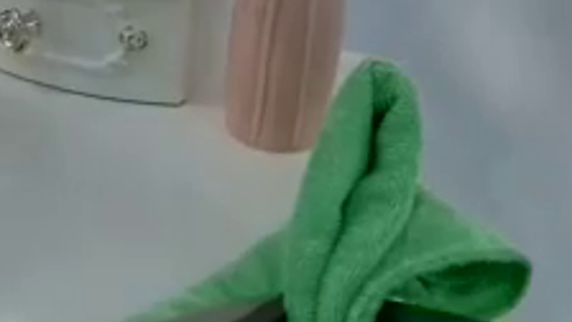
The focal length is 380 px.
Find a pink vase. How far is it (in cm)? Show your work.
Location: (289, 1)
Opposite edges: (235, 0), (343, 16)
Span in pixels = √((343 - 235)² + (16 - 0)²) = 109 px
Real span ≈ 4.8 cm
Depth = focal length · real span / span in pixels = 380 · 4.8 / 109 = 16.7 cm
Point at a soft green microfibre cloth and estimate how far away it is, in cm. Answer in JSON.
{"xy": [368, 238], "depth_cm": 9.3}
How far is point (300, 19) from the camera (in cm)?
15.9
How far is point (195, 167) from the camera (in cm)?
17.1
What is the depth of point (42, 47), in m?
0.180
